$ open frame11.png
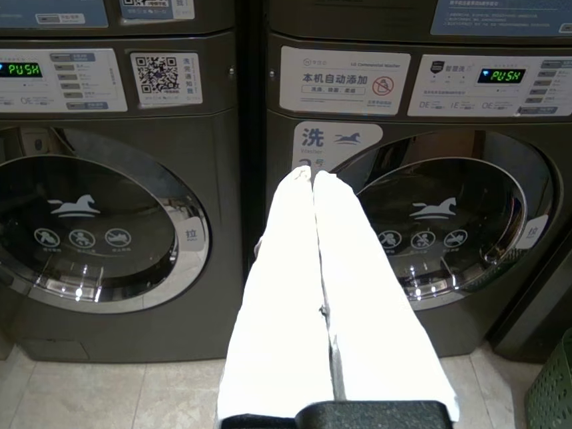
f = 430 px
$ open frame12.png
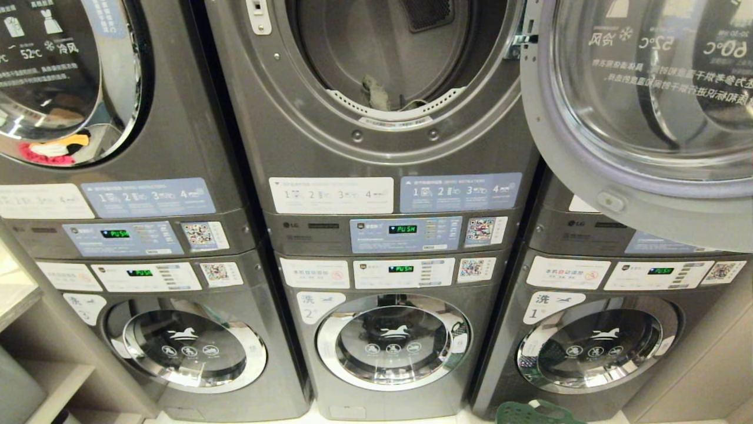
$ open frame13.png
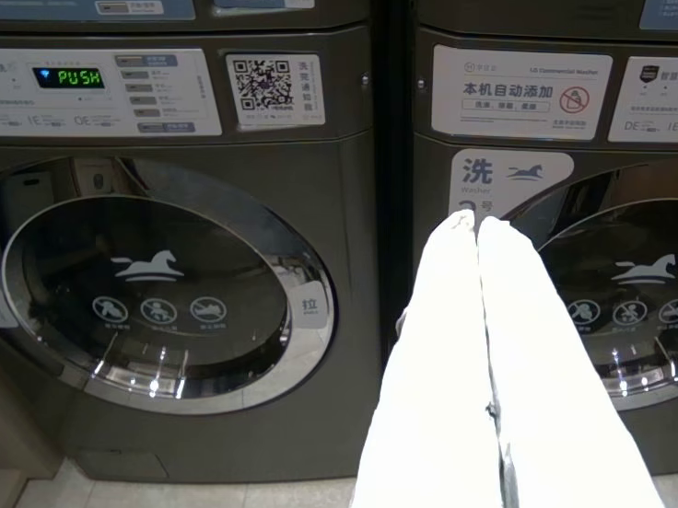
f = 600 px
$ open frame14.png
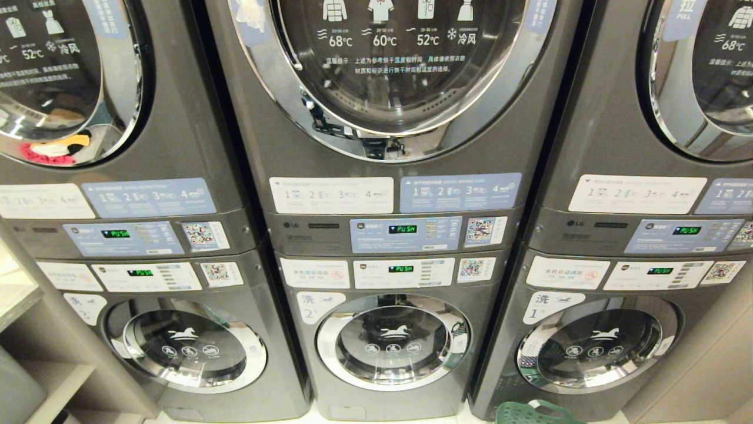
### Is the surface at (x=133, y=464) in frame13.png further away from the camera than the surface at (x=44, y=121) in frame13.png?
yes

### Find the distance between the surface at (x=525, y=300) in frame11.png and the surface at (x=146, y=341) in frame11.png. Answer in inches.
approx. 40.8 in

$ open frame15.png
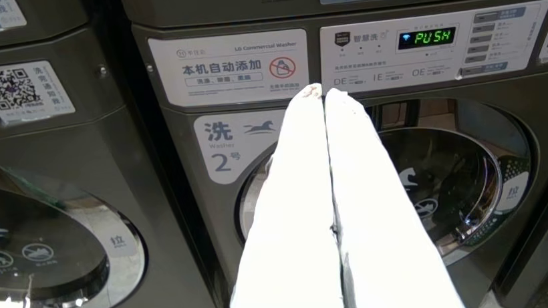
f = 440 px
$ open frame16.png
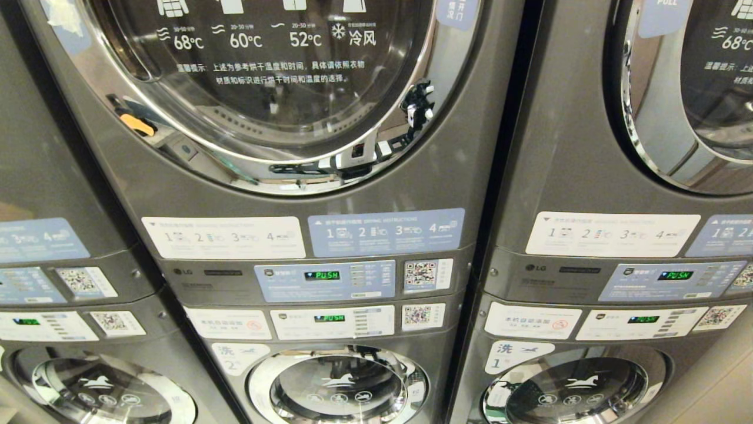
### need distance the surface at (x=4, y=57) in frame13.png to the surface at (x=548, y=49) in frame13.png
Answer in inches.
approx. 22.2 in

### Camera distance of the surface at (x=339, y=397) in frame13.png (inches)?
approx. 43.3 in

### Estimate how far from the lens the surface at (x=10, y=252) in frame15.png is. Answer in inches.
approx. 32.8 in

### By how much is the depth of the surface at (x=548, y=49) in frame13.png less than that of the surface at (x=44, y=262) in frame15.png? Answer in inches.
9.7 in

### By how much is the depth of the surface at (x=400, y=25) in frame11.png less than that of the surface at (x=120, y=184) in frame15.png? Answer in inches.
4.0 in

